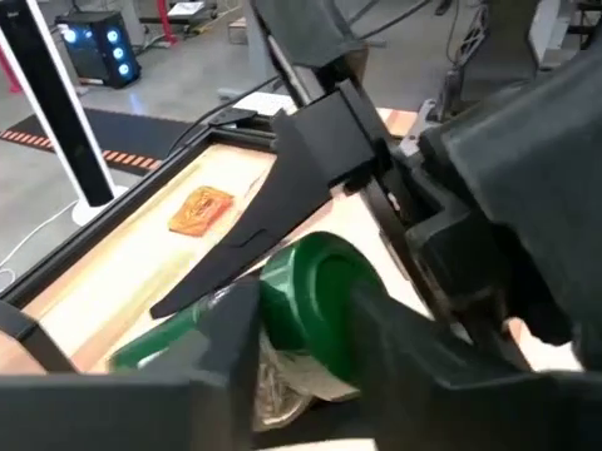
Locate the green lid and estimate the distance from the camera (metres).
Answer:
(310,301), 0.092 metres

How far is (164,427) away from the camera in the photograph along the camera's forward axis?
1.38 inches

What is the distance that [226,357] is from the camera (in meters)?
0.064

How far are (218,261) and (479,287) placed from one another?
70 mm

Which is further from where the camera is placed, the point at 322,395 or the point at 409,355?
the point at 322,395

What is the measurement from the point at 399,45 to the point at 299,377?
3.292m

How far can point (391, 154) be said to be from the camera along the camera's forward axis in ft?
0.374

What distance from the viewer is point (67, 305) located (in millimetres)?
394

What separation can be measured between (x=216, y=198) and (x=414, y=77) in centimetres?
242.6

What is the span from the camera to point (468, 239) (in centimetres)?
9.8

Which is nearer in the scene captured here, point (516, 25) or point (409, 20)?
point (516, 25)

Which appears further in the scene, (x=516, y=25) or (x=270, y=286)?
(x=516, y=25)

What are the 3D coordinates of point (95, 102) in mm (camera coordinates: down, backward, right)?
(-876, -2774, -1453)

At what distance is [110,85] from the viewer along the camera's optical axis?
298.5 centimetres

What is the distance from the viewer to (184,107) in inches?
102.75

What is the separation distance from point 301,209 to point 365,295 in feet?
0.097

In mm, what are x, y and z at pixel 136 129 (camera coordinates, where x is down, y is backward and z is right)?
(-593, -2442, -1020)

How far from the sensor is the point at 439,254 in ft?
0.333
